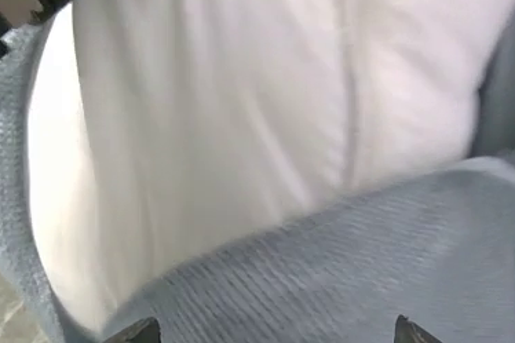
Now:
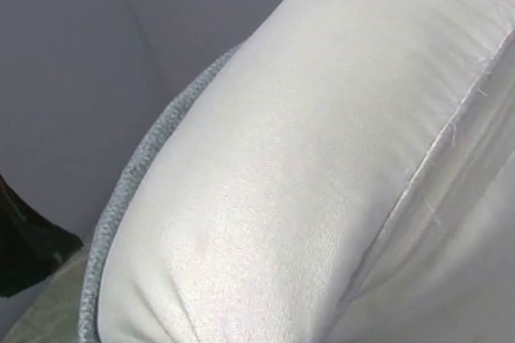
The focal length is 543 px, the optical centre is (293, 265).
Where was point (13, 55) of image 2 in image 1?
out of view
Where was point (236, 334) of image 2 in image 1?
moved
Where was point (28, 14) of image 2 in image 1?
out of view
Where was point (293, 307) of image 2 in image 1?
moved
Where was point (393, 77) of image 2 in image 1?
out of view
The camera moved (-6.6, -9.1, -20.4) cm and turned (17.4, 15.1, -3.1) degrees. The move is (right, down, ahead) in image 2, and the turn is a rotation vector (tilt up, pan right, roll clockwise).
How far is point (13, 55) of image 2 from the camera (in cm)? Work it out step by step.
Same point in image 1: out of view, so can't triangulate
Depth ≈ 69.1 cm
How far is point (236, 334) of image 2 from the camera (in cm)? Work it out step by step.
Same point in image 1: it moved, so can't triangulate
Depth ≈ 9.9 cm
